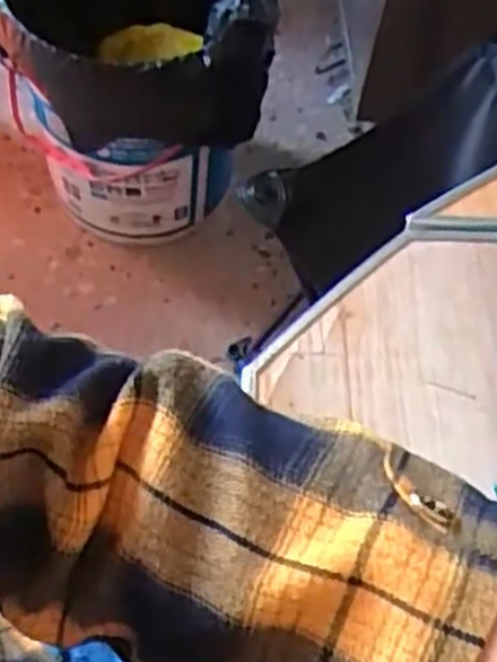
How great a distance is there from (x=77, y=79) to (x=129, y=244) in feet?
1.125

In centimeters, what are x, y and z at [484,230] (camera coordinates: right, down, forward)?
(10.3, -4.4, 38.6)

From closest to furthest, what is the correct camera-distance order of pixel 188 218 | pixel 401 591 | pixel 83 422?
pixel 401 591 < pixel 83 422 < pixel 188 218

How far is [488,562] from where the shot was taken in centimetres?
24.7

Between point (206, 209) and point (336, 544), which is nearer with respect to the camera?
point (336, 544)

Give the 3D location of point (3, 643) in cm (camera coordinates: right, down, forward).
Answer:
(-12.7, 16.3, 45.8)

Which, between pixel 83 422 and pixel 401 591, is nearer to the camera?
pixel 401 591

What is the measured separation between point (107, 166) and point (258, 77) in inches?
8.51

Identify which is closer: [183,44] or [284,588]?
[284,588]

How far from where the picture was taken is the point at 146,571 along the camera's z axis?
0.259 m

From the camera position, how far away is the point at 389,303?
369 millimetres

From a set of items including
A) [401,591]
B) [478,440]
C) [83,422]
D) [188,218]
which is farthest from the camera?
[188,218]

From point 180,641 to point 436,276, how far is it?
19.3 cm

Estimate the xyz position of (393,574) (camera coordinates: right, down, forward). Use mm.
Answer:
(39, 66, 240)

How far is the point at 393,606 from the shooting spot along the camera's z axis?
23.9 cm

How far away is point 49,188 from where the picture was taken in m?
1.289

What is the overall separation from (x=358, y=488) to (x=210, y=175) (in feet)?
3.012

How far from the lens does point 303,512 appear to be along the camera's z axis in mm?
256

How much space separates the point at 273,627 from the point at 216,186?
96.9cm

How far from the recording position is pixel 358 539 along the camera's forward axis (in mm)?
246

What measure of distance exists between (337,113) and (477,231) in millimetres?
998

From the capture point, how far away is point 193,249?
1.296 m

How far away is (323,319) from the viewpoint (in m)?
0.360
